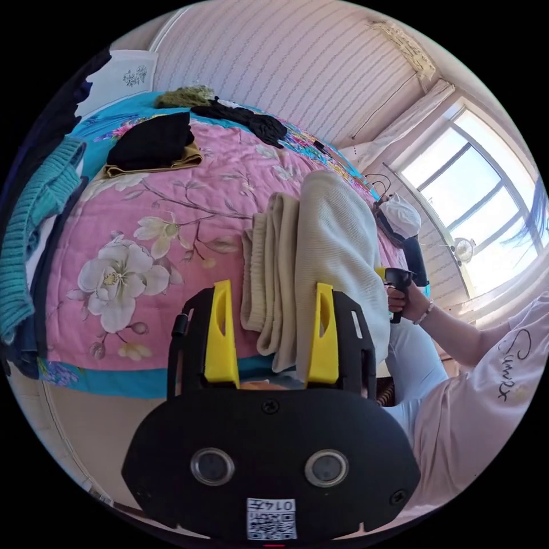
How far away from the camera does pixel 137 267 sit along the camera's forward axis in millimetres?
177

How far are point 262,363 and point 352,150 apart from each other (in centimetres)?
261.1

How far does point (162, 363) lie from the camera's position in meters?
0.17

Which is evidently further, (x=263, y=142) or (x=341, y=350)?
(x=263, y=142)

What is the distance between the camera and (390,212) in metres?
0.77

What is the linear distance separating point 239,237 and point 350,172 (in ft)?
5.30

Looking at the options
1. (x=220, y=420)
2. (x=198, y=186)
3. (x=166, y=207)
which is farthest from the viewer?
(x=198, y=186)

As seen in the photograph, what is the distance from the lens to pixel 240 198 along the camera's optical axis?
0.33 metres

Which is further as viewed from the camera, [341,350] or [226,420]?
[341,350]

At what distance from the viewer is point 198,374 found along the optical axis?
5.9cm

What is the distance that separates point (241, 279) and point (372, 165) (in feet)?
8.99

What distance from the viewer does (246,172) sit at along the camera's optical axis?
1.325 feet

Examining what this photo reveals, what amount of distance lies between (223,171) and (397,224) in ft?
3.12

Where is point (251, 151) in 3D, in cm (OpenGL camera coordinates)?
(-9.4, 49.5, -49.6)

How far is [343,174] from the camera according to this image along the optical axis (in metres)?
1.08

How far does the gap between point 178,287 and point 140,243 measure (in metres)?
0.09

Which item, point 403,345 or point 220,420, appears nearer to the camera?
point 220,420

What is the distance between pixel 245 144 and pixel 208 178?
33.8cm

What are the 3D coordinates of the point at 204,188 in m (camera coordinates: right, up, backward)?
(-0.158, 0.203, -0.300)

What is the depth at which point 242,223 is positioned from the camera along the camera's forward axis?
1.000 feet

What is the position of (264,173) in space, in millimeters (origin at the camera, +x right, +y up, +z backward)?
(-39, 351, -460)

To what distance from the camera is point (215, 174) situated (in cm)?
34.4

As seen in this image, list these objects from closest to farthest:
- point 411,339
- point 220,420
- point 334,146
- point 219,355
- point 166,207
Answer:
point 220,420 < point 219,355 < point 166,207 < point 411,339 < point 334,146
